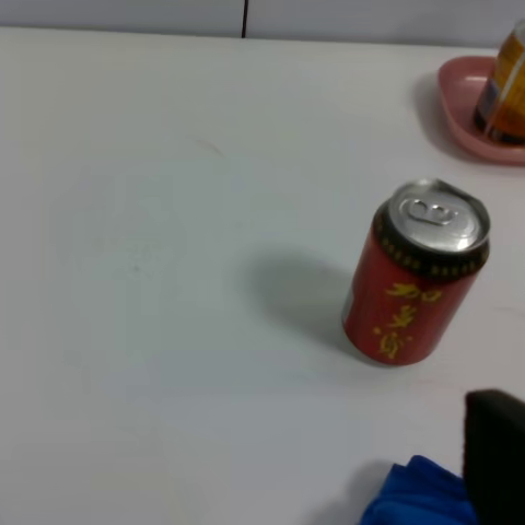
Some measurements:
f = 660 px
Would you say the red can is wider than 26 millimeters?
yes
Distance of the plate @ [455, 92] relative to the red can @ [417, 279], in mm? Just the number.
357
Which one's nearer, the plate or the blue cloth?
blue cloth
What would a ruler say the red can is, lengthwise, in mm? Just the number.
126
